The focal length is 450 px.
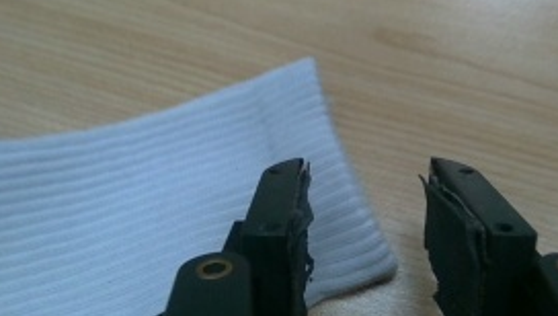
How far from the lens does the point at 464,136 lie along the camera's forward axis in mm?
133

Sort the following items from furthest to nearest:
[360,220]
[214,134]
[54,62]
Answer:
[54,62] → [214,134] → [360,220]

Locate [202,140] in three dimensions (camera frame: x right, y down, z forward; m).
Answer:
(-0.024, -0.005, 0.145)

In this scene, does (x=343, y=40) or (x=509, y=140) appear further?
(x=343, y=40)

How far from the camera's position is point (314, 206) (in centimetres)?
11.2

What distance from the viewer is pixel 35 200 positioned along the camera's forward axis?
0.143m

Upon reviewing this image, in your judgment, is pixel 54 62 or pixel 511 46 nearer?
pixel 511 46

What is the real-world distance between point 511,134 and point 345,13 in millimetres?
72

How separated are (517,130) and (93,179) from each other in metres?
0.132

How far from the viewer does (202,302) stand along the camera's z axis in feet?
0.203

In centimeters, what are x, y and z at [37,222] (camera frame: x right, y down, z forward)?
(-7.1, 1.9, 14.0)

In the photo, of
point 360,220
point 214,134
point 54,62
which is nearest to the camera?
point 360,220

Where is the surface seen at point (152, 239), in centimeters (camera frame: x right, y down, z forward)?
(-3.6, 2.3, 13.2)

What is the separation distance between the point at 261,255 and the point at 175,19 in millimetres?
124

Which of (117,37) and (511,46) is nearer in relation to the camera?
(511,46)

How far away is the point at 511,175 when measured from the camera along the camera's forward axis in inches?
4.93

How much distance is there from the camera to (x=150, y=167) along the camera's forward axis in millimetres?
143

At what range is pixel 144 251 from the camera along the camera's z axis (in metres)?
0.131

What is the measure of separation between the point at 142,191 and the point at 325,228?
5.8 cm

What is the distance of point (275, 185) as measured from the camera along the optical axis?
0.087m

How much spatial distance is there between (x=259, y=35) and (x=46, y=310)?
0.107 m

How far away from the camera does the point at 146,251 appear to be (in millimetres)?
131

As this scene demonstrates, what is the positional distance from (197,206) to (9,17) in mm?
114
